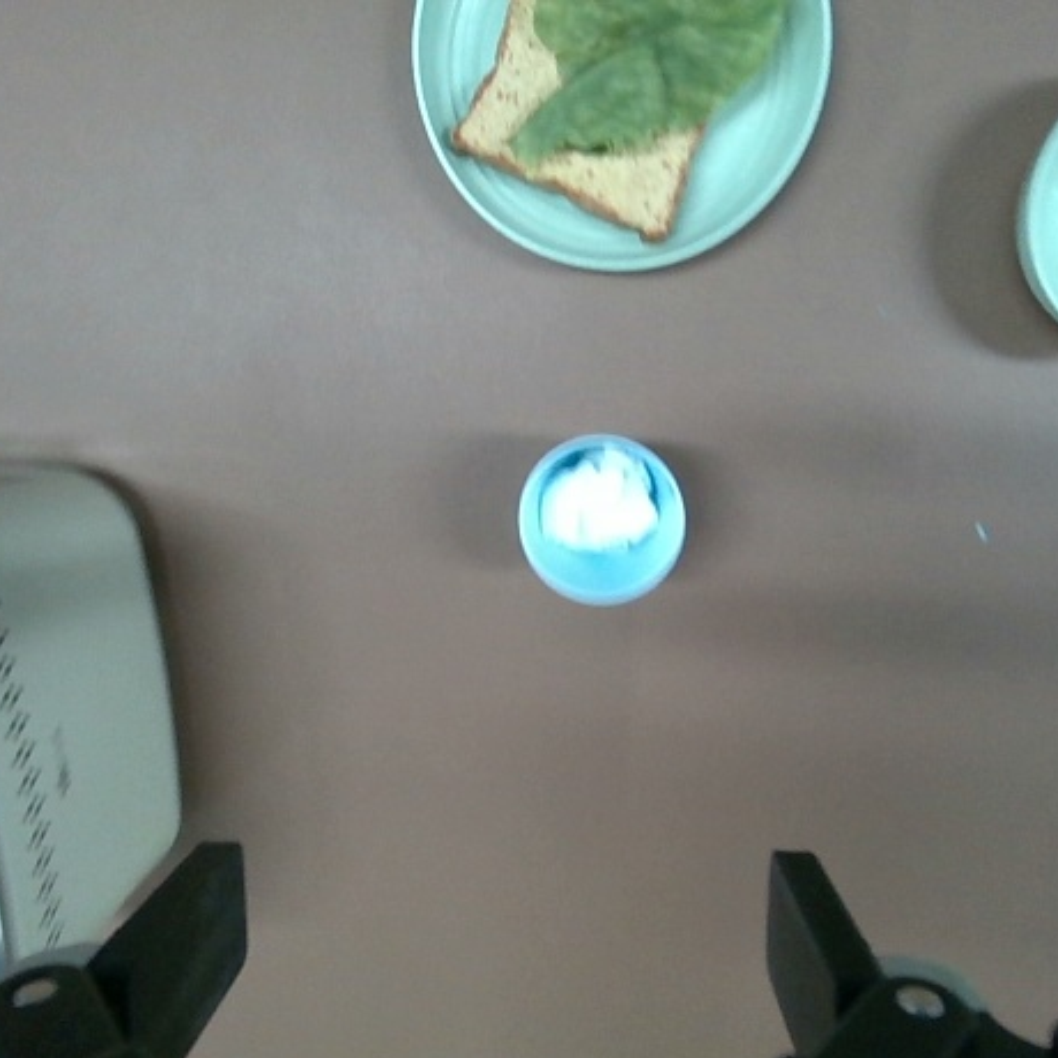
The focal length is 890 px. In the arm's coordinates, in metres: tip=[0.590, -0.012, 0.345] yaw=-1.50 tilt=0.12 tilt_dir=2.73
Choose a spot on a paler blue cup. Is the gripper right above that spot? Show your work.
Paler blue cup: pixel (603, 518)
Going straight down, the gripper lands at: (574, 575)
Error right in the picture: about 0.015 m
Error up in the picture: about 0.025 m
Picture right, in the arm's axes = (cos(yaw), sin(yaw)) = (cos(-1.50), sin(-1.50)) = (0.071, -0.997)
Picture up, in the arm's axes = (-sin(yaw), cos(yaw)) = (0.997, 0.071)
Move = error right * picture right + error up * picture up = 0.015 * (0.071, -0.997) + 0.025 * (0.997, 0.071) = (0.026, -0.013) m
Target = tip + move = (0.590, -0.012) + (0.026, -0.013) = (0.616, -0.025) m
Length of the move = sqrt(0.026^2 + (-0.013)^2) = 0.029 m
Lined up (within 0.02 m)? 0.029 >= 0.02, so no
